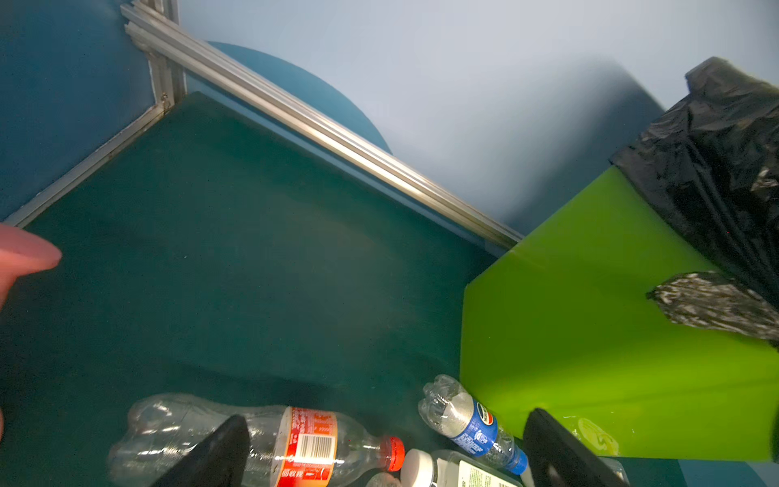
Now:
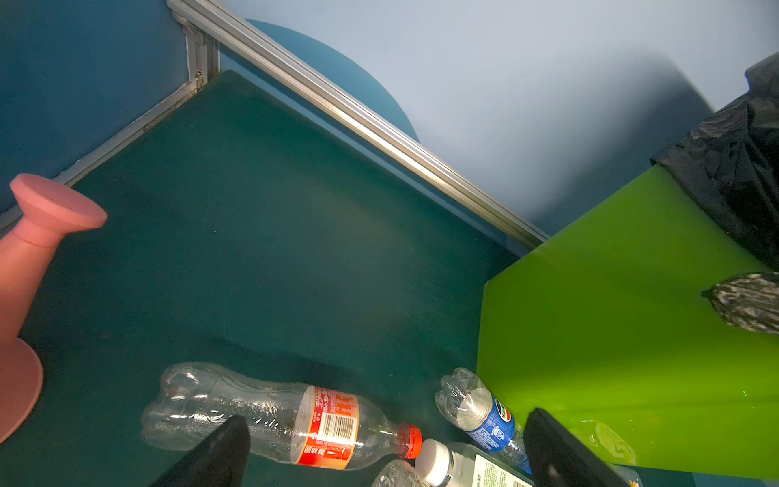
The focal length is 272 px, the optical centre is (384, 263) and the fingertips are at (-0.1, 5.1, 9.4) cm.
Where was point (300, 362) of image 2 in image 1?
[278, 383]
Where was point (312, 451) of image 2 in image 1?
[290, 474]
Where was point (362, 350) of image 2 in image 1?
[342, 365]
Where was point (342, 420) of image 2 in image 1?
[320, 439]
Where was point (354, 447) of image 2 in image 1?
[333, 466]
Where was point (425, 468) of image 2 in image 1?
[409, 479]
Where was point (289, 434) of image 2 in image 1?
[266, 459]
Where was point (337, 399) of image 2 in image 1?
[314, 418]
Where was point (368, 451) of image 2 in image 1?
[349, 468]
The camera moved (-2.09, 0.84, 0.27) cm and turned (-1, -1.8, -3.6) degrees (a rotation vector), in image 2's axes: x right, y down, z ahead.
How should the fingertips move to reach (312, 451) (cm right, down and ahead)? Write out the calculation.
In image 1: (290, 474)
Lens distortion: small
Without the rotation = (290, 474) rotated by (1, 1.8, 3.6) degrees = (288, 458)
Disparity in x = 288 - 312 = -24 px
Pixels from centre = 288 - 384 = -96 px
Depth = (focal length * move right - pixels from centre * move ahead) / disparity = (272 * (-2.09) - (-96) * 0.27) / (-24) = (-568.48 - (-25.92)) / (-24) = -542.56 / (-24) = 22.6 cm
Right of the camera ~ -6.0 cm
Down from the camera ~ 14.5 cm
Offset = (right, down, depth) - fingertips = (-6.0, 14.5, 22.6) - (-0.1, 5.1, 9.4) = (-5.9, 9.4, 13.2) cm
Between the fingers? no
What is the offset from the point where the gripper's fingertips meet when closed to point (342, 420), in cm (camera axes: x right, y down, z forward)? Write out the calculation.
In image 1: (320, 439)
Lens distortion: small
Without the rotation = (320, 439) rotated by (1, 1.8, 3.6) degrees = (319, 427)
Disparity in x = 319 - 342 = -23 px
Pixels from centre = 319 - 384 = -65 px
Depth = (focal length * move right - pixels from centre * move ahead) / disparity = (272 * (-2.09) - (-65) * 0.27) / (-23) = (-568.48 - (-17.55)) / (-23) = -550.93 / (-23) = 24.0 cm
Right of the camera ~ -3.7 cm
Down from the camera ~ 12.8 cm
Offset = (right, down, depth) - fingertips = (-3.7, 12.8, 24.0) - (-0.1, 5.1, 9.4) = (-3.6, 7.7, 14.6) cm
Between the fingers? no
